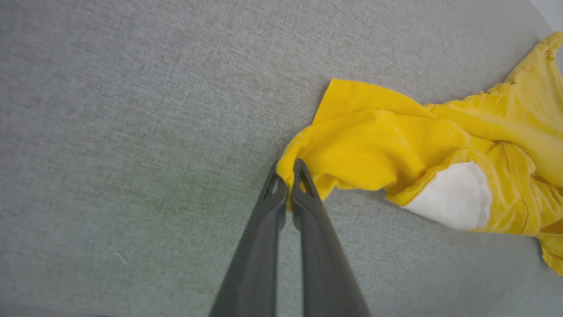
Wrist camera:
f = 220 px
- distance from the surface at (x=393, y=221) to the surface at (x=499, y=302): 0.20m.
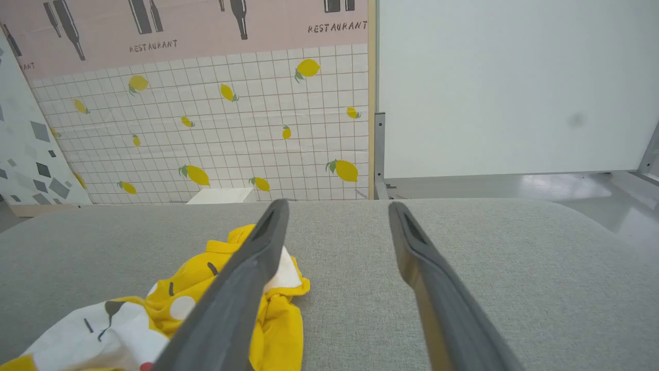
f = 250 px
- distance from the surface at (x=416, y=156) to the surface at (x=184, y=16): 0.97m.
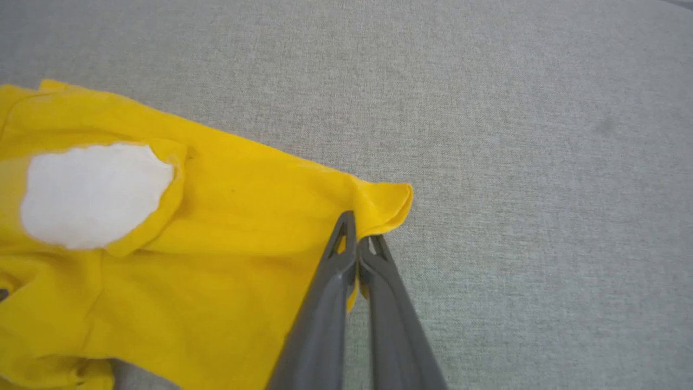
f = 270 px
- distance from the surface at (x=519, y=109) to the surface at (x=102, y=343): 0.24m.
